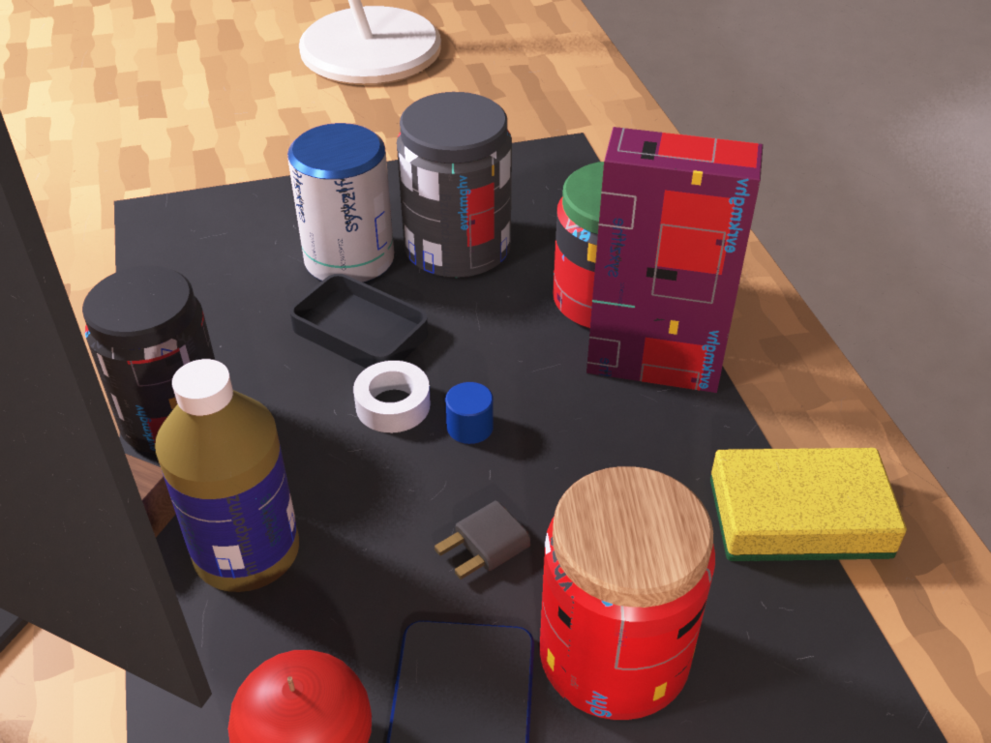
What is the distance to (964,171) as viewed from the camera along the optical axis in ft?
8.179

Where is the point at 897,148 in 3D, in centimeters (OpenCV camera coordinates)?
(95.3, -52.9, 256.2)

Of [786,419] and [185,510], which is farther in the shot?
[786,419]

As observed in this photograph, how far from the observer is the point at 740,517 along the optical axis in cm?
66.8

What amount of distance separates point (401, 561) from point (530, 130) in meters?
0.512

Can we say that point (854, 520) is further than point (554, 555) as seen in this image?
Yes

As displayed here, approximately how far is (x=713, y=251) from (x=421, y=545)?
26.7 centimetres

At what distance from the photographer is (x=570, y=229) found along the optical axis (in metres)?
0.783

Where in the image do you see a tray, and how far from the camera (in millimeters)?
(359, 321), 837 millimeters

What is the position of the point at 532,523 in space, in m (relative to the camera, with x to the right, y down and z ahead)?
(0.024, 0.099, 0.701)

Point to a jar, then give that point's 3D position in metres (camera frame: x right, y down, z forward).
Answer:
(455,183), at (-0.030, -0.141, 0.808)

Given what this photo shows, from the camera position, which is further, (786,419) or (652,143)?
(786,419)

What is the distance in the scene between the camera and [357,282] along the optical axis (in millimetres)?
848

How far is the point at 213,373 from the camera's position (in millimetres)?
585

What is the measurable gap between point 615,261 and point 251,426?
269mm

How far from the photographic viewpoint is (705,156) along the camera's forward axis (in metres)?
0.674

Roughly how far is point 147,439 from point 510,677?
0.297m

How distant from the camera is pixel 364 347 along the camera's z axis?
32.13 inches

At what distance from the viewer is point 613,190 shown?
0.684 meters
